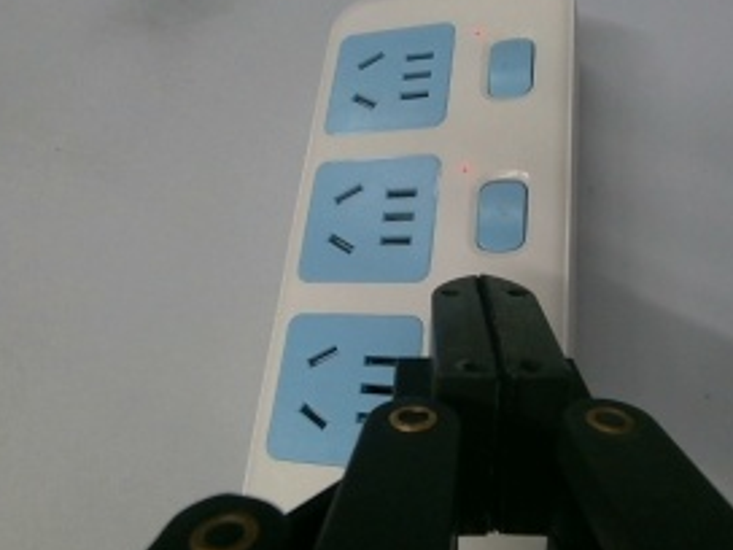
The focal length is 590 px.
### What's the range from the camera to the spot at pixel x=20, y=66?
27.4 centimetres

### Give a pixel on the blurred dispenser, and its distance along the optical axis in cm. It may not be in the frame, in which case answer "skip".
skip

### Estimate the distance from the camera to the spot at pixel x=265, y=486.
13.1 centimetres

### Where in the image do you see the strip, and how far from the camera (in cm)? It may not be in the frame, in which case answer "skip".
x=440, y=160, 14.4 centimetres

